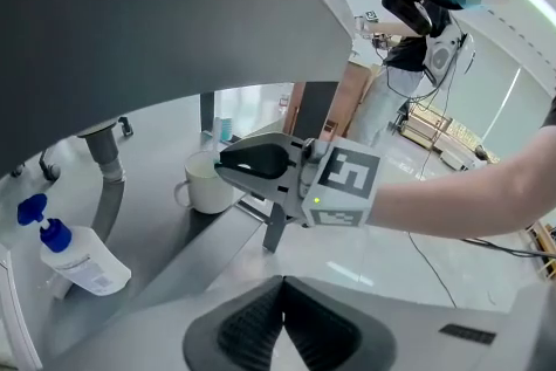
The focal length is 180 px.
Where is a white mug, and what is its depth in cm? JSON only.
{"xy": [210, 193], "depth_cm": 28.7}
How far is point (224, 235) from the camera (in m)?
0.581
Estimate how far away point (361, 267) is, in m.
0.813
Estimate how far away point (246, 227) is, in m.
0.623
